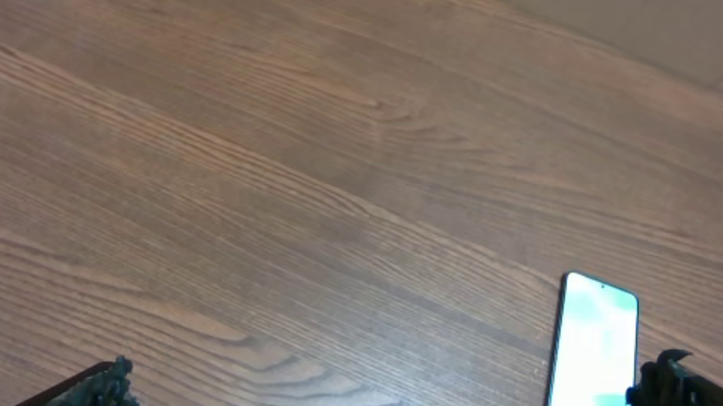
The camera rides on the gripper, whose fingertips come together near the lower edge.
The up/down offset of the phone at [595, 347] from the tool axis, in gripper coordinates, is 23.1 cm down.
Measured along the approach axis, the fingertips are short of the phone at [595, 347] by 27.9 cm.
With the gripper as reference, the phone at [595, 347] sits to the right.
